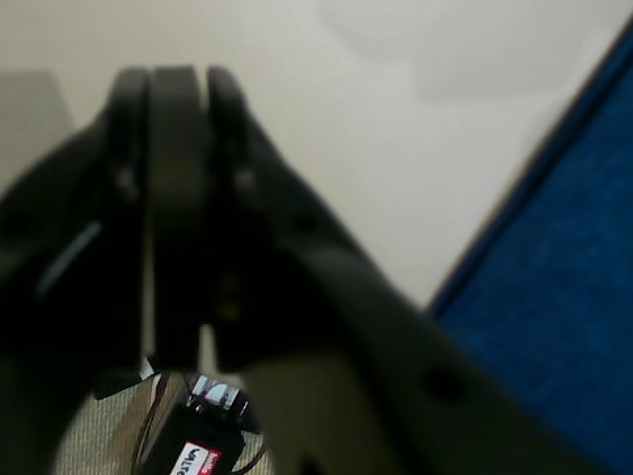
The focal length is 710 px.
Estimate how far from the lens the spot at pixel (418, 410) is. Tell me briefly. I'd estimate 6.5 centimeters.
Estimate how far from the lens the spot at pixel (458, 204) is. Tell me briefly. I'd estimate 18.7 centimeters.
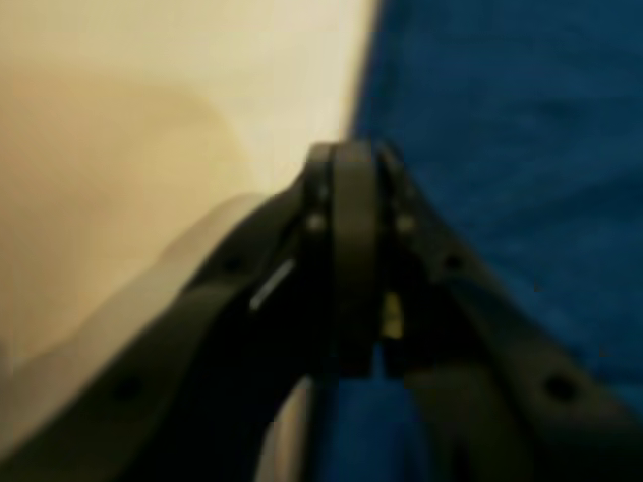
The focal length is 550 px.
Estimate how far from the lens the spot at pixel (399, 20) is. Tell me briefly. I'd estimate 17.4 centimeters.
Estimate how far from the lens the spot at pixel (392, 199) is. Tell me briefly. I'd estimate 10.1 centimeters.
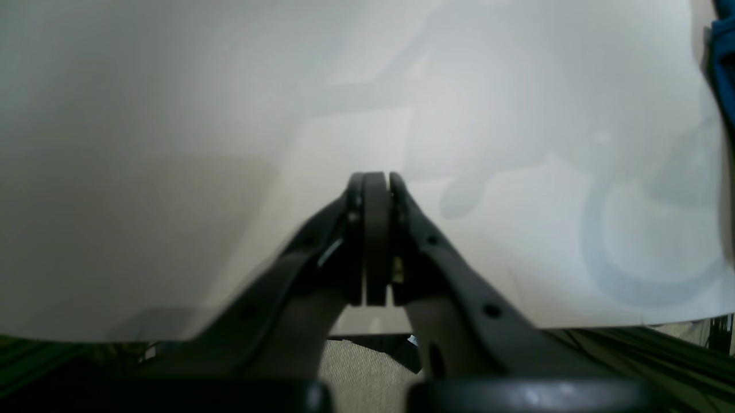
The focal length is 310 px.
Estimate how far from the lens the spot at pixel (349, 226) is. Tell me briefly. I'd estimate 9.4 centimeters.
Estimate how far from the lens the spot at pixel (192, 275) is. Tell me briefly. I'd estimate 14.7 centimeters.
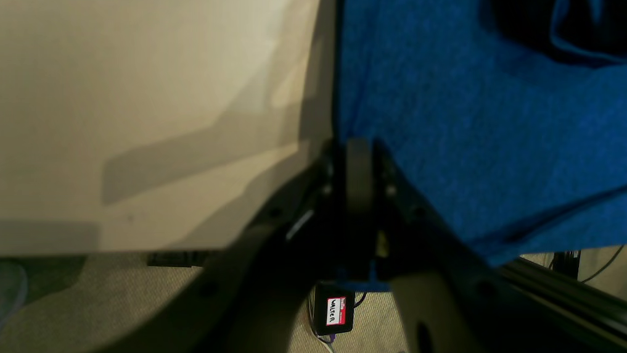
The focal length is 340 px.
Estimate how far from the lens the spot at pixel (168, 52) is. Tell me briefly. I'd estimate 10.8 centimeters.
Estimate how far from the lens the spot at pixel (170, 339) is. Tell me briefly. I'd estimate 5.5 centimeters.
